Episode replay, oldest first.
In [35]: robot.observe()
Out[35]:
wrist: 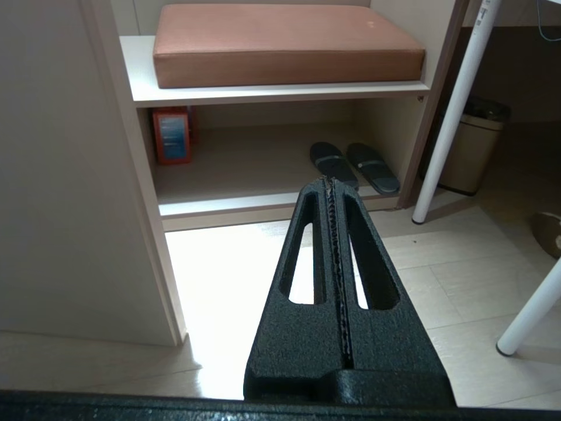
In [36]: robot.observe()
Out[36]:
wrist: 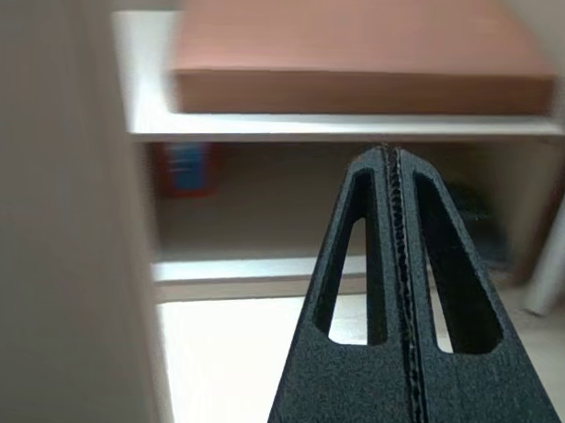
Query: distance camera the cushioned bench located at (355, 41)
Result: I'd say 1.05 m.
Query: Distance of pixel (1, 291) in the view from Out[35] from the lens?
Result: Approximately 0.77 m.
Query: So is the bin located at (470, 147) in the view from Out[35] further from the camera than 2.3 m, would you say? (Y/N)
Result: N
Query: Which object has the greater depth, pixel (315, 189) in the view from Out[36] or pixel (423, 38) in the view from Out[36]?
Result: Pixel (315, 189) in the view from Out[36], it's more distant.
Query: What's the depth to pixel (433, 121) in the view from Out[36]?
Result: That's 1.03 m.
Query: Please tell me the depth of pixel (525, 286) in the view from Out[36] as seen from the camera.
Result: I'd say 1.30 m.
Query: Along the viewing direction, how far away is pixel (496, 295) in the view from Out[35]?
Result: The camera is 0.99 m from pixel (496, 295) in the view from Out[35].
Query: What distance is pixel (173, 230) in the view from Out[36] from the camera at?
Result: About 1.33 m from the camera.
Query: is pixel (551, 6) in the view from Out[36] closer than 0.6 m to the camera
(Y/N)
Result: N
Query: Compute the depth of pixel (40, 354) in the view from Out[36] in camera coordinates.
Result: Depth: 0.78 m.
